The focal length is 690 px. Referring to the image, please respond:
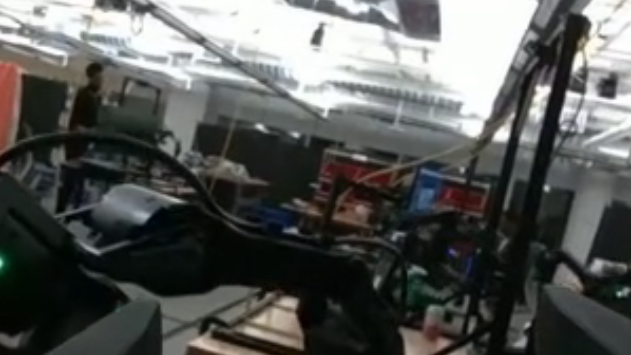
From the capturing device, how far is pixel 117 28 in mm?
5726

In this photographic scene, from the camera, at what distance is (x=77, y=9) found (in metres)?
5.620

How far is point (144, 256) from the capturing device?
1.278ft

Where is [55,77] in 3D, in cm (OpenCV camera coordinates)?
(-224.5, -86.4, 577.7)

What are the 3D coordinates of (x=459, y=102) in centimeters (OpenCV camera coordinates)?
(113.6, -59.5, 564.1)

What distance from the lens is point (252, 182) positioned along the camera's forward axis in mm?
5827

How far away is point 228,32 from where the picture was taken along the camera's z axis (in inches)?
225.95

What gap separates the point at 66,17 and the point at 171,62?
0.959 m

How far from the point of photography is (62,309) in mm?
364

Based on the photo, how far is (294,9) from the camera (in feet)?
18.511

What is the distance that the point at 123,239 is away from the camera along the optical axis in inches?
15.71

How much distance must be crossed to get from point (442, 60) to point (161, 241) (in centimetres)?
542.0

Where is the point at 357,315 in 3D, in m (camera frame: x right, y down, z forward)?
(0.034, 0.114, 0.562)

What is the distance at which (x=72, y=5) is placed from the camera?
5.588 meters
